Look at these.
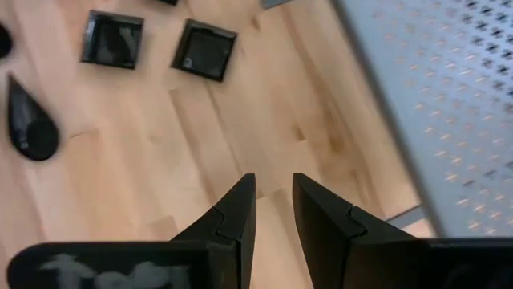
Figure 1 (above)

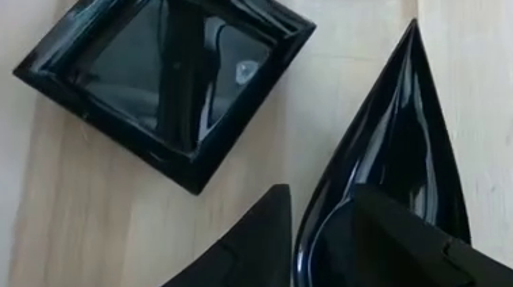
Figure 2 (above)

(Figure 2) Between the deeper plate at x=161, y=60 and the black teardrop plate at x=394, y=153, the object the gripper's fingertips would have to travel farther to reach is the deeper plate.
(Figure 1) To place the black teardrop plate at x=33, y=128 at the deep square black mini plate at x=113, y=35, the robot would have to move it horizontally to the right in the image.
